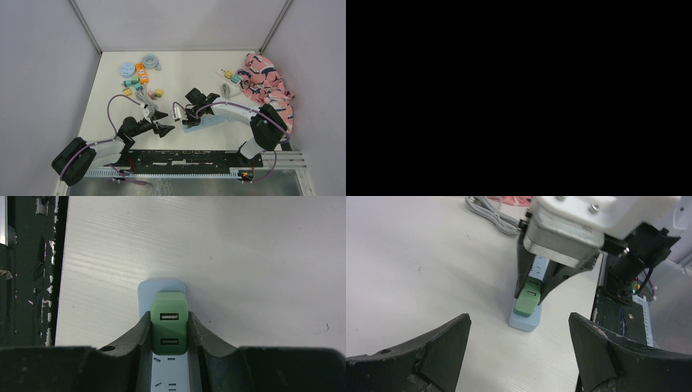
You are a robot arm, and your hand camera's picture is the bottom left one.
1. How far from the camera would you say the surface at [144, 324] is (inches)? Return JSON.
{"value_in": 4.3}
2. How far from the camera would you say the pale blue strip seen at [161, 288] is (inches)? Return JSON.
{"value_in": 6.4}
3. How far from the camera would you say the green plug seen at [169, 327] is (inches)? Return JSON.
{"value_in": 4.7}
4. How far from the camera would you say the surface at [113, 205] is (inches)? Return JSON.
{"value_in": 6.7}
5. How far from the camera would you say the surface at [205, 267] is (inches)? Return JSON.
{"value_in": 7.3}
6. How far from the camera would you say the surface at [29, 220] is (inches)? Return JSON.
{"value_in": 6.8}
